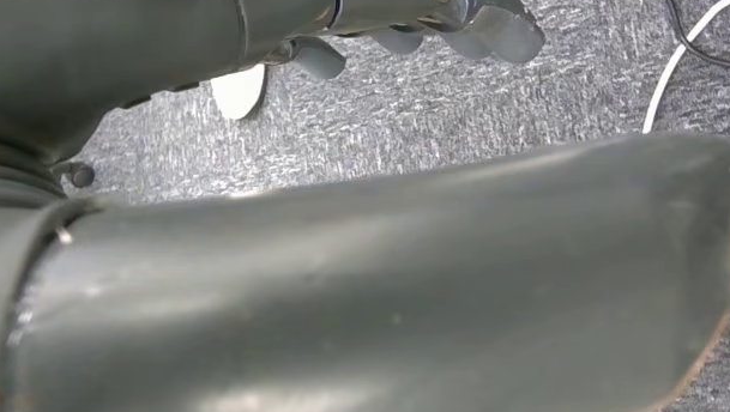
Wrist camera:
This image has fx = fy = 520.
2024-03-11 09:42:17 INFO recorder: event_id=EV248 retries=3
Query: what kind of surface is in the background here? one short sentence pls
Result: It looks like a speckled grey carpet.
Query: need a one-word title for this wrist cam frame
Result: Gripper
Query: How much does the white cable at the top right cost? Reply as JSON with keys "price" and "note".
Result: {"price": null, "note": "can't tell the price from a photo"}
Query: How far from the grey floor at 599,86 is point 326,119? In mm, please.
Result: About 345 millimeters.
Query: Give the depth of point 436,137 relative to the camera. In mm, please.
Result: About 586 millimeters.
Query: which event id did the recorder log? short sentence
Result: The recorder logged event id EV248.
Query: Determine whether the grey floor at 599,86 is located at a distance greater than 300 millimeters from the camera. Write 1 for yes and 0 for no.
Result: 1
